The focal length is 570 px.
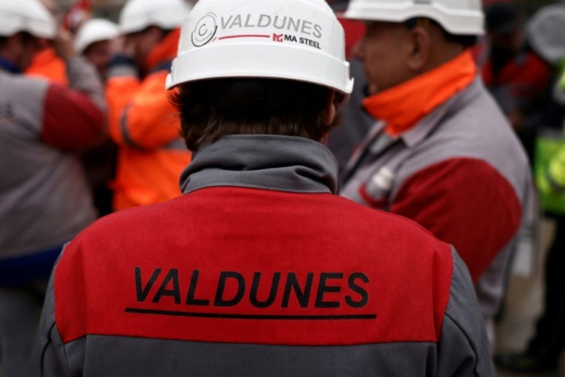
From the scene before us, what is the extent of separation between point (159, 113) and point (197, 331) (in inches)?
80.3

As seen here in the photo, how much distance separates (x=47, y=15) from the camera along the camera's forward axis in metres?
3.27

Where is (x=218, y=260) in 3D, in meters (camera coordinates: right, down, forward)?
(-0.12, 0.14, 1.08)

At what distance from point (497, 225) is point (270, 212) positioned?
3.65 feet

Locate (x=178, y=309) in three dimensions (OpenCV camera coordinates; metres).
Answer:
(-0.19, 0.23, 1.07)

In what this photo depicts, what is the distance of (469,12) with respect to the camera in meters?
2.13

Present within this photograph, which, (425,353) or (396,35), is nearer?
(425,353)

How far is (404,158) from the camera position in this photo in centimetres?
208

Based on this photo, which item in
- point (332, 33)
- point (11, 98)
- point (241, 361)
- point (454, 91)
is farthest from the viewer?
point (11, 98)

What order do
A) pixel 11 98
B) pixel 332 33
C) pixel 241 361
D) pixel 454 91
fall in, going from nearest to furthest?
1. pixel 241 361
2. pixel 332 33
3. pixel 454 91
4. pixel 11 98

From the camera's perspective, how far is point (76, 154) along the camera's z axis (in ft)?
10.9

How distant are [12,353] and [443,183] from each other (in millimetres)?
2542

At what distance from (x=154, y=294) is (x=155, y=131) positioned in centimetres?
204

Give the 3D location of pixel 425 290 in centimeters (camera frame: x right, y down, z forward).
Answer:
(28, 20, 112)

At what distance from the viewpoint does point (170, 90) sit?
57.0 inches

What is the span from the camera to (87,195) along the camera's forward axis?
3.36 m

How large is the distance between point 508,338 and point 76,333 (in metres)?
4.11

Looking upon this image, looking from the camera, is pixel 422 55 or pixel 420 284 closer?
pixel 420 284

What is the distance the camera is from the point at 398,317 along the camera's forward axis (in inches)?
43.2

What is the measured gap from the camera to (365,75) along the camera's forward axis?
2.57 metres

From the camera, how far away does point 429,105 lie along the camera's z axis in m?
2.09

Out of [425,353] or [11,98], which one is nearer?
[425,353]

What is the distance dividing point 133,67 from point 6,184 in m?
1.27
